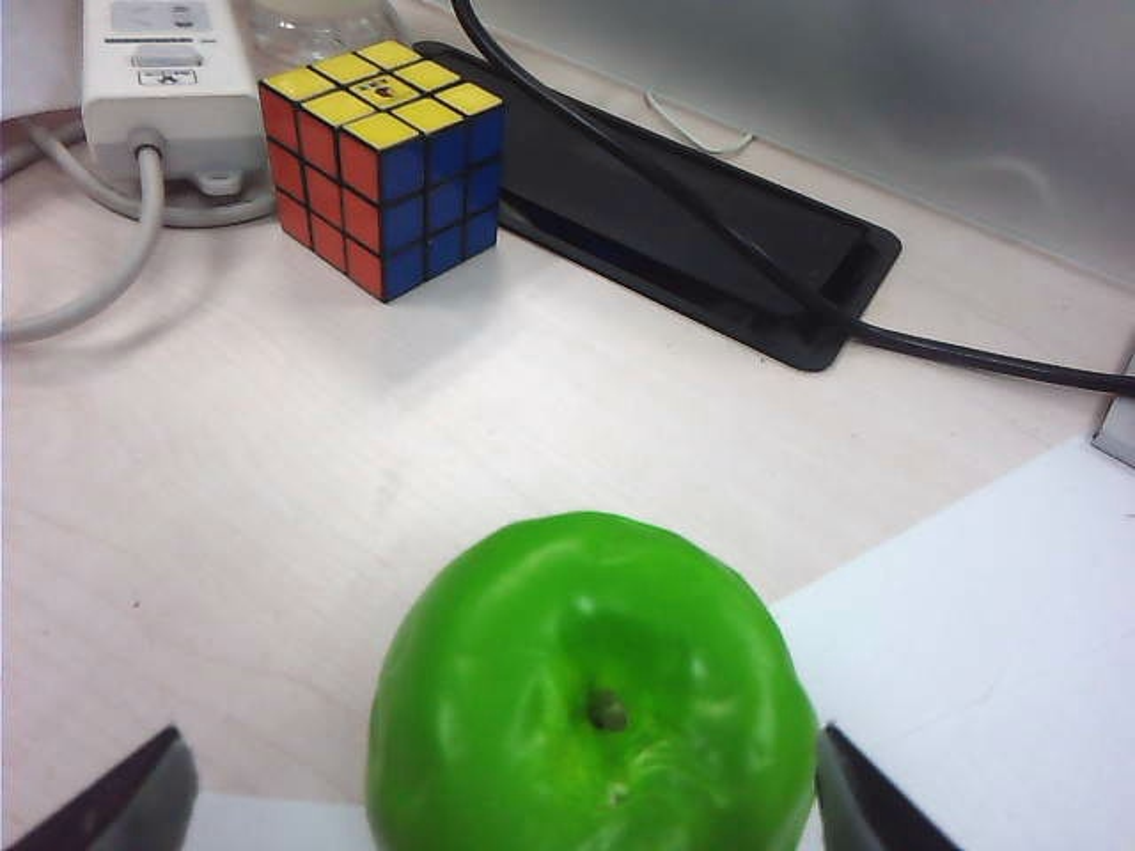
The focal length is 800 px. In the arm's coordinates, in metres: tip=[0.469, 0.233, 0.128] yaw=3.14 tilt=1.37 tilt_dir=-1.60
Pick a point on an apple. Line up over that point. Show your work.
Apple: at (596, 710)
Going straight down, the gripper lands at: (489, 818)
Gap right in the picture ≈ 0.014 m
Gap up in the picture ≈ 0.016 m
Picture right, in the arm's axes = (cos(yaw), sin(yaw)) = (cos(3.14), sin(3.14)) = (-1.000, 0.002)
Picture up, in the arm's axes = (-sin(yaw), cos(yaw)) = (-0.002, -1.000)
Move = gap right × picture right + gap up × picture up = 0.014 × (-1.000, 0.002) + 0.016 × (-0.002, -1.000) = (-0.014, -0.016) m
Goal = tip + move = (0.469, 0.233) + (-0.014, -0.016) = (0.455, 0.217) m
Distance to move = √((-0.014)² + (-0.016)²) = 0.021 m
Already lined up (within 0.02 m)? 0.021 ≥ 0.02, so no
